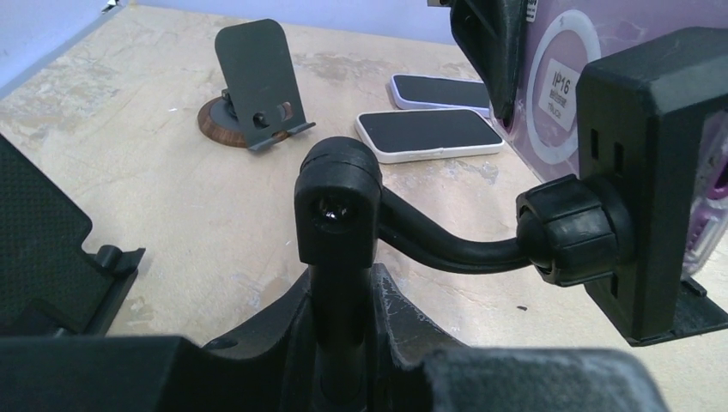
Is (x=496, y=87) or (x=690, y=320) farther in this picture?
(x=496, y=87)

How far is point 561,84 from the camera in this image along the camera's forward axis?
0.485 feet

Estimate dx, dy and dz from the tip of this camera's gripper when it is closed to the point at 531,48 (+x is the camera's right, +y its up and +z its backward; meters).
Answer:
(0.081, 0.098, -0.017)

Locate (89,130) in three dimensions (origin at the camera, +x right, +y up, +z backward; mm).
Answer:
(-246, 70, -321)

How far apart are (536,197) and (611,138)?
1.01 inches

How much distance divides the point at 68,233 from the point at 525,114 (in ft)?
0.772

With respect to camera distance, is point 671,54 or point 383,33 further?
point 383,33

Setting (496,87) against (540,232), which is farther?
(496,87)

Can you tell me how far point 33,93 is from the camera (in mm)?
346

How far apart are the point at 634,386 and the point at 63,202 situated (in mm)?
237

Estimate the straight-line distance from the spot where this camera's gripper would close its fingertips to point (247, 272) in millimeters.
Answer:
119

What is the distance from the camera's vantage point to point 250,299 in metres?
0.227

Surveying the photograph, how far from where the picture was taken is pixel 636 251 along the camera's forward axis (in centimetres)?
10.1

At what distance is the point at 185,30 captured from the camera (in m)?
0.503

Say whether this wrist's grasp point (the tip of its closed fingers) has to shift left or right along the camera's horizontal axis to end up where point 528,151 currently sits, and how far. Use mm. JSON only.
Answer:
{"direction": "right", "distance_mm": 84}

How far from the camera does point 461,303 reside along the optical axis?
24.9 cm

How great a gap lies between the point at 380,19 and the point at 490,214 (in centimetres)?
46.4

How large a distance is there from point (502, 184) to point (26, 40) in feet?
1.759

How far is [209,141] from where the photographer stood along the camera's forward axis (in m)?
0.335

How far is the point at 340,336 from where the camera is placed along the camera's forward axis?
0.110 m

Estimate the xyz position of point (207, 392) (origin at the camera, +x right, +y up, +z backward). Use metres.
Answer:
(-0.021, -0.024, -0.047)

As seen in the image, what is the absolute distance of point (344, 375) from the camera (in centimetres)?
11.6

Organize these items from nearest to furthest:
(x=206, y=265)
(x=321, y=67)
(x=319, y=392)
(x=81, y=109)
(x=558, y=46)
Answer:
(x=319, y=392), (x=558, y=46), (x=206, y=265), (x=81, y=109), (x=321, y=67)

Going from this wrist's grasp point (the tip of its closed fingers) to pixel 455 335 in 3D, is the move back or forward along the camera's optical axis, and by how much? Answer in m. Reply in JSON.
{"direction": "forward", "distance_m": 0.083}

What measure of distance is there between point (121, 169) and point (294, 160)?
5.43 inches

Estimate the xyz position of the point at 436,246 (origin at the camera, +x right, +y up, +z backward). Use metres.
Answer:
(0.017, -0.009, -0.094)

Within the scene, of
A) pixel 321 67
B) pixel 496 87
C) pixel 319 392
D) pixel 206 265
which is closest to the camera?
pixel 319 392
